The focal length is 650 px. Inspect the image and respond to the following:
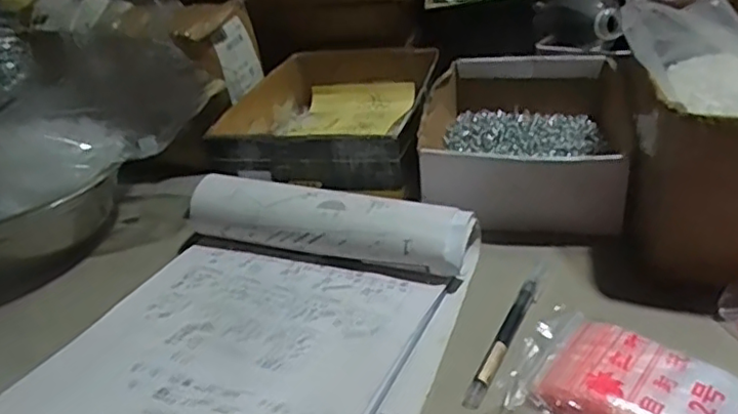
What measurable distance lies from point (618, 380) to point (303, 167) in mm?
305

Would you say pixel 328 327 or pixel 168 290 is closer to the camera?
pixel 328 327

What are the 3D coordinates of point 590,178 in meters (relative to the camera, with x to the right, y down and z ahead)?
(0.206, -0.026, 0.599)

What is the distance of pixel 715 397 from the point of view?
1.084 feet

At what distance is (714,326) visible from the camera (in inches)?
15.83

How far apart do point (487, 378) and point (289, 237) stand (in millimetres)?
187

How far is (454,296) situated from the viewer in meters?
0.438

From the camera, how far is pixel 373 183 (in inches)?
21.20

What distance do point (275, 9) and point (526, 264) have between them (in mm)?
449

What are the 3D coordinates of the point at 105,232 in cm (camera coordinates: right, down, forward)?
(-24.5, 2.3, 59.8)

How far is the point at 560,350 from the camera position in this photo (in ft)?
1.219

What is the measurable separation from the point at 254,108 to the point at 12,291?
0.918 ft

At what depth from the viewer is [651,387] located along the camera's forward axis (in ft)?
1.099

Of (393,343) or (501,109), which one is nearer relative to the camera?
(393,343)

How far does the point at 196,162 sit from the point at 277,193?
20.9cm

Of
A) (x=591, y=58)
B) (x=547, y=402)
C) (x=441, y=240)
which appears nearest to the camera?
(x=547, y=402)

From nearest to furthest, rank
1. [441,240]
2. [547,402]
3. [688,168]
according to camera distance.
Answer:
[547,402], [688,168], [441,240]

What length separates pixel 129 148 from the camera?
56.9cm

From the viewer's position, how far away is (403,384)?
37.3 centimetres

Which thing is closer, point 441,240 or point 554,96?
point 441,240

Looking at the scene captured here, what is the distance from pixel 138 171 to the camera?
637 millimetres

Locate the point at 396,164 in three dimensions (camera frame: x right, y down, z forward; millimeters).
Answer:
(22, -35, 528)

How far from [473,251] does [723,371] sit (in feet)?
0.583
